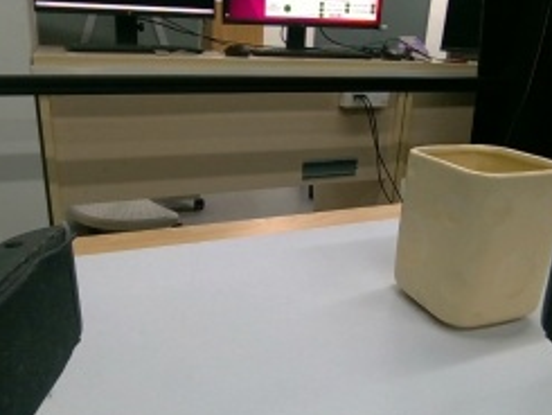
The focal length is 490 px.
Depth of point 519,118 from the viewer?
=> 1.475 m
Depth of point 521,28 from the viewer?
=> 1.442 m
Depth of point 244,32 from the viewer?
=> 2.063 m
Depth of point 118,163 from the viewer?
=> 1.434 m
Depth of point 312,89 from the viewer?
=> 1.250 m
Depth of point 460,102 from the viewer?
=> 1.789 m
